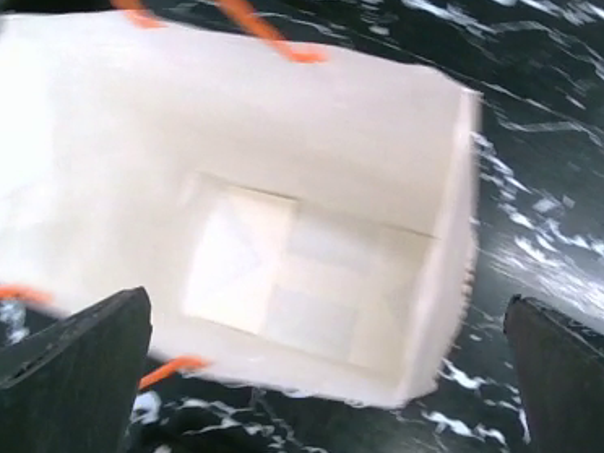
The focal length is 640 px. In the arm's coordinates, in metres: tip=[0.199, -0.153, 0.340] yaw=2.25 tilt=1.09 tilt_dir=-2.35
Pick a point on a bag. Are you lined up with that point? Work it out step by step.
Bag: at (286, 205)
Going straight down, the gripper lands at: (423, 349)
Offset right in the image: about -0.104 m
Offset up in the image: about 0.111 m
Image right, in the arm's axes = (cos(yaw), sin(yaw)) = (cos(2.25), sin(2.25)) = (-0.628, 0.778)
Image up, in the arm's axes = (-sin(yaw), cos(yaw)) = (-0.778, -0.628)
Move = offset right * image right + offset up * image up = -0.104 * (-0.628, 0.778) + 0.111 * (-0.778, -0.628) = (-0.021, -0.151) m
New position = tip + move = (0.199, -0.153) + (-0.021, -0.151) = (0.178, -0.304) m
Length of the move = sqrt((-0.021)^2 + (-0.151)^2) = 0.152 m
Lined up (within 0.02 m)? 0.152 >= 0.02, so no
